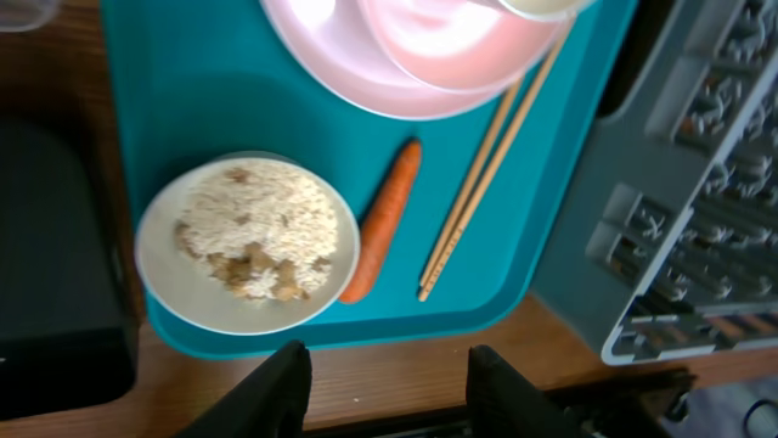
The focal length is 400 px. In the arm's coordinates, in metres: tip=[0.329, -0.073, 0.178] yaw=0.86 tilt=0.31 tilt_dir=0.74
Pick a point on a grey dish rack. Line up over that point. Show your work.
Grey dish rack: pixel (660, 181)
Where the gripper would land: (302, 141)
Offset right in the image: about 0.218 m
Offset up in the image: about -0.021 m
Image right, in the arm's axes = (cos(yaw), sin(yaw)) = (cos(0.86), sin(0.86)) = (0.652, 0.758)
Image up, in the arm's axes = (-sin(yaw), cos(yaw)) = (-0.758, 0.652)
Move = offset right * image right + offset up * image up = 0.218 * (0.652, 0.758) + (-0.021) * (-0.758, 0.652) = (0.158, 0.152) m
New position = tip + move = (0.329, -0.073) + (0.158, 0.152) = (0.487, 0.079) m
Length of the move = sqrt(0.158^2 + 0.152^2) = 0.219 m
Lined up before moving (within 0.02 m)? 0.219 >= 0.02, so no
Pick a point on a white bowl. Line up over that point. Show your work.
White bowl: pixel (192, 296)
Where the gripper would land: (302, 141)
Offset right in the image: about -0.078 m
Offset up in the image: about -0.081 m
Image right, in the arm's axes = (cos(yaw), sin(yaw)) = (cos(0.86), sin(0.86)) = (0.652, 0.758)
Image up, in the arm's axes = (-sin(yaw), cos(yaw)) = (-0.758, 0.652)
Move = offset right * image right + offset up * image up = -0.078 * (0.652, 0.758) + (-0.081) * (-0.758, 0.652) = (0.011, -0.112) m
New position = tip + move = (0.329, -0.073) + (0.011, -0.112) = (0.340, -0.185) m
Length of the move = sqrt(0.011^2 + (-0.112)^2) = 0.113 m
Lined up before moving (within 0.02 m)? 0.113 >= 0.02, so no
